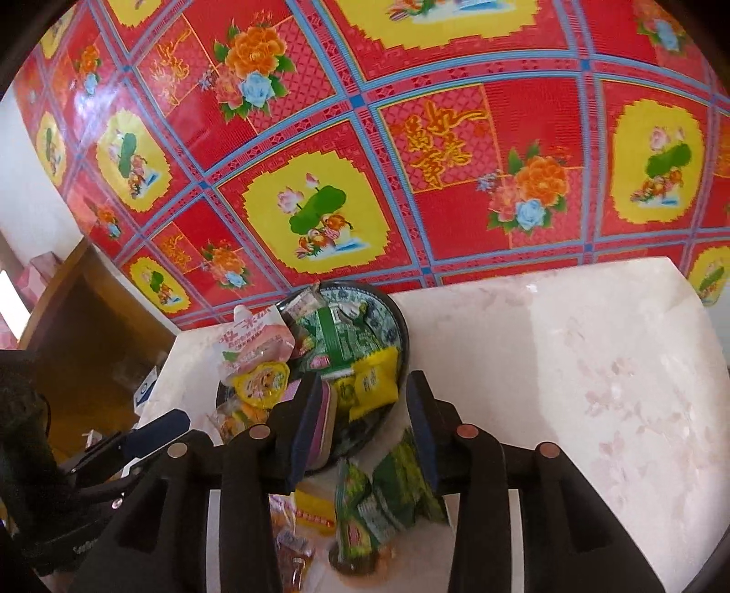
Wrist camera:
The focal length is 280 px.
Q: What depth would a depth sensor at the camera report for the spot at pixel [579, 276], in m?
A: The spot at pixel [579, 276] sits about 0.167 m away.
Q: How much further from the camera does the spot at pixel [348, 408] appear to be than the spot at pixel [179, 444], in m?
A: Roughly 0.094 m farther from the camera.
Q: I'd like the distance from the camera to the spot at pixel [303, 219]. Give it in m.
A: Roughly 0.215 m from the viewpoint.
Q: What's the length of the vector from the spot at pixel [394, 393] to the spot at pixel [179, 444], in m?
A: 0.113 m or so.
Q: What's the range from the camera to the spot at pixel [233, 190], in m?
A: That's 0.199 m.
